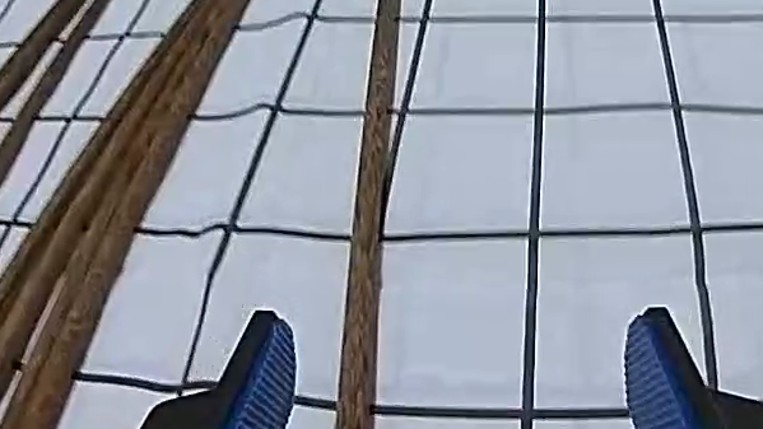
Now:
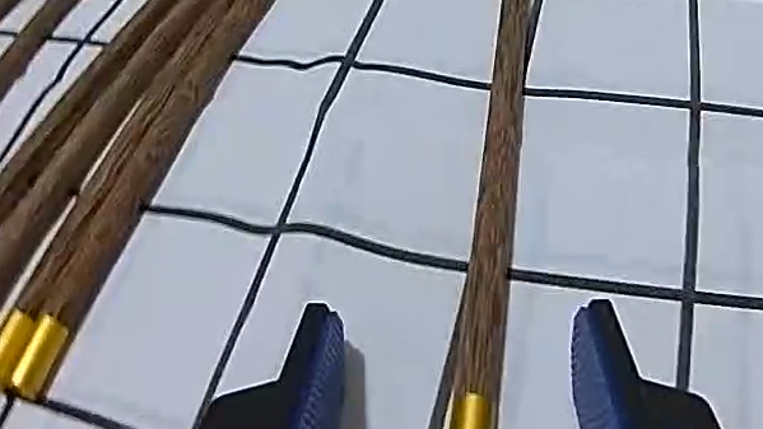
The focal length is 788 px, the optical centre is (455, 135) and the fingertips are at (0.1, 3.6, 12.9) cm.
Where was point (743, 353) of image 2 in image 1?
out of view
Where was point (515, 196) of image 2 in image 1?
[375, 340]
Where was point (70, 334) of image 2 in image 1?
out of view
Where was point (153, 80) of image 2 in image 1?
[72, 256]
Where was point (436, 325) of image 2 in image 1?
out of view
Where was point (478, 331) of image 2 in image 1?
out of view
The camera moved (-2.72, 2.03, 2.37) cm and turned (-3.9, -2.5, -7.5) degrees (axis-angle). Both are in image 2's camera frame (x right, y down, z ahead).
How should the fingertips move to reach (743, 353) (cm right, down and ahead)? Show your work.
Match in image 1: out of view, so can't triangulate
Depth by eye ≈ 12.8 cm
Right of the camera ≈ 5.0 cm
Down from the camera ≈ 3.8 cm
From the fingertips = (right, down, depth) - fingertips = (5.0, 3.8, 12.8) - (0.1, 3.6, 12.9) = (4.9, 0.2, -0.1) cm
Would the fingertips close on that exact spot? maybe
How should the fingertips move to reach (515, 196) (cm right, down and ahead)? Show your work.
Match in image 1: (375, 340)
Lens distortion: small
Corrected for the turn = (375, 340) rotated by (3.9, 2.5, 7.5) degrees = (388, 273)
Disparity in x = 388 - 515 = -127 px
Pixels from centre = 388 - 455 = -67 px
Depth = (focal length * move right - pixels from centre * move ahead) / disparity = (788 * (-2.72) - (-67) * 2.37) / (-127) = (-2143.36 - (-158.79)) / (-127) = -1984.57 / (-127) = 15.6 cm
Right of the camera = (x - centre x) * depth / focal length = (515 - 455) * 15.6 / 788 = 1.2 cm
Down from the camera = (y - centre y) * depth / focal length = (196 - 135) * 15.6 / 788 = 1.2 cm
From the fingertips = (right, down, depth) - fingertips = (1.2, 1.2, 15.6) - (0.1, 3.6, 12.9) = (1.1, -2.4, 2.7) cm
Would the fingertips close on that exact spot? no
